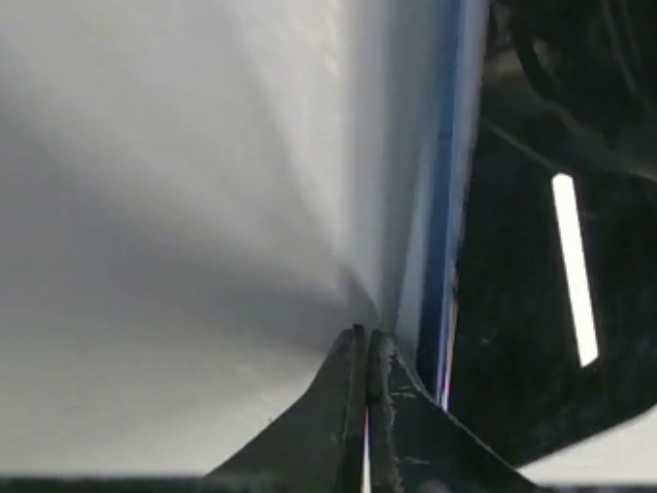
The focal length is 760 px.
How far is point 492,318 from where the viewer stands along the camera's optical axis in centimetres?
16.6

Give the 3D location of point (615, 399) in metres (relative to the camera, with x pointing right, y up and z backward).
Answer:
(0.079, -0.042, -0.201)

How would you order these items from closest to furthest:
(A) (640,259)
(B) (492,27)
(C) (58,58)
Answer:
1. (C) (58,58)
2. (B) (492,27)
3. (A) (640,259)

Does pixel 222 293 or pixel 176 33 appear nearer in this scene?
pixel 176 33

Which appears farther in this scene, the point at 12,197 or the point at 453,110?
the point at 453,110

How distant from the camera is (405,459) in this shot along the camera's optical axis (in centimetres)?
8.3

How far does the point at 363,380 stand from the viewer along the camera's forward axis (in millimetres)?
117

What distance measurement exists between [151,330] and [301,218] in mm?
33

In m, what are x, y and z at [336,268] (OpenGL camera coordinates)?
(0.002, -0.004, -0.142)

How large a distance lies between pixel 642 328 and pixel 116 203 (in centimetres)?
13.8

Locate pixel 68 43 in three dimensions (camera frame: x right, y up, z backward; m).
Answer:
(-0.036, 0.028, -0.106)

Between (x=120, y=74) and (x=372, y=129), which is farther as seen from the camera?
(x=372, y=129)

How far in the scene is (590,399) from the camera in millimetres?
196

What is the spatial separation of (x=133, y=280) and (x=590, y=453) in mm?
146

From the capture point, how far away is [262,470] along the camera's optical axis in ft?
0.27

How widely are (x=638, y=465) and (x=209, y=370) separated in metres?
0.15

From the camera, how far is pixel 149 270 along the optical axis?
12.7 centimetres

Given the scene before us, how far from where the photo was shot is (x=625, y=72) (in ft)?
0.48

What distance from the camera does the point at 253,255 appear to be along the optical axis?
0.13m

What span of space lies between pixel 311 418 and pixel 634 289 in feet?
0.38

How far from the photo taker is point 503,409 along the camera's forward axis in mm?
183

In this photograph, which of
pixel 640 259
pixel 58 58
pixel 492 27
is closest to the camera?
pixel 58 58

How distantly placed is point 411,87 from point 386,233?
0.03 m
